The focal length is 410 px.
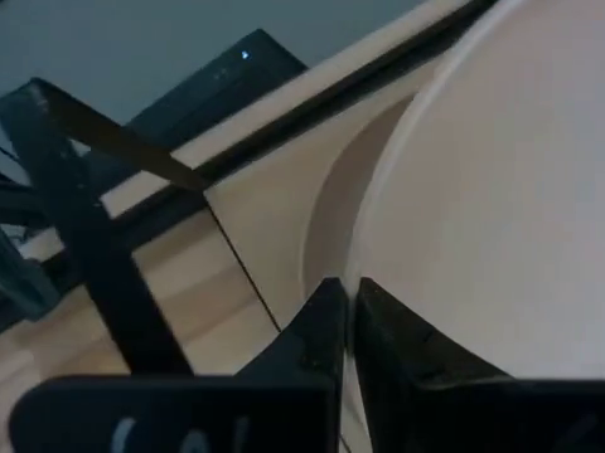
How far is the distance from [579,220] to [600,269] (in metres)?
0.02

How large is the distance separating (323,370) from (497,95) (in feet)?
0.30

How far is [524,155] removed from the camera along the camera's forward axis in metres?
0.12

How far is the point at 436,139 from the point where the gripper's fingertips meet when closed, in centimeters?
5.0

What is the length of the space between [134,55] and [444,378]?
113.2 cm

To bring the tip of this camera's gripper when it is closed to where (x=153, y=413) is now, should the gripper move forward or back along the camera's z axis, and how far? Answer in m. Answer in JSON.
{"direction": "back", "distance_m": 0.074}

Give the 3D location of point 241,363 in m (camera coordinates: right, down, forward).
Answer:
(-0.036, 0.080, 0.240)

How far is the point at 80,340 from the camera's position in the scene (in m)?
0.24

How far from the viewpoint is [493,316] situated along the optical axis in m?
0.13

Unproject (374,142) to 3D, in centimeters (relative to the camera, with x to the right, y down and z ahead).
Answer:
(4.3, -4.9, 23.9)

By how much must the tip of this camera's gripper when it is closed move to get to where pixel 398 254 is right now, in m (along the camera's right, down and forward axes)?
(0.014, -0.012, 0.008)

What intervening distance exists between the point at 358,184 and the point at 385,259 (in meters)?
0.13

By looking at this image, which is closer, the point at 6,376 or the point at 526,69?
the point at 526,69

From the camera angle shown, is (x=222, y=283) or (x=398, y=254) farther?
(x=222, y=283)

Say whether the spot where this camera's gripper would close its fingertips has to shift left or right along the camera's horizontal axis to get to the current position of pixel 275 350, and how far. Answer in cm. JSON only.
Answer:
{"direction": "left", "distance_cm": 1.8}

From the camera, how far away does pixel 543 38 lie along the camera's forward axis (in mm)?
109

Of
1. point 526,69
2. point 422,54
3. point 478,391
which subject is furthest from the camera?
point 422,54

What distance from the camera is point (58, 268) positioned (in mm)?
242

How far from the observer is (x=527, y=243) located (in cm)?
12.5

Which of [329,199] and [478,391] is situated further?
[329,199]

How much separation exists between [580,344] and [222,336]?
18.1cm

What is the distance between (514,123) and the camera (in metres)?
0.12

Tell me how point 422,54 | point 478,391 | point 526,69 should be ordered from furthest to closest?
point 422,54 → point 526,69 → point 478,391

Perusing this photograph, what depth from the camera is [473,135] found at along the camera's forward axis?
11.4 cm

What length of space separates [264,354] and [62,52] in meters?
1.21

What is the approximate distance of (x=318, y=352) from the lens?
0.217 ft

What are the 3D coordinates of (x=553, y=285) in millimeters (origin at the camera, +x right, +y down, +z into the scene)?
(80, 19, 126)
